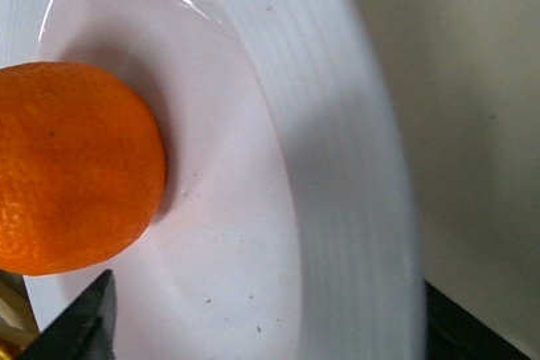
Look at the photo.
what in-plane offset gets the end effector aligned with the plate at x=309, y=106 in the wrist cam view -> The offset is 1.1 centimeters right and 3.2 centimeters up.
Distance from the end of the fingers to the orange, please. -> It measures 7.1 centimeters.
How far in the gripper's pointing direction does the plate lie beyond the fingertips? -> Still 1.0 centimeters.
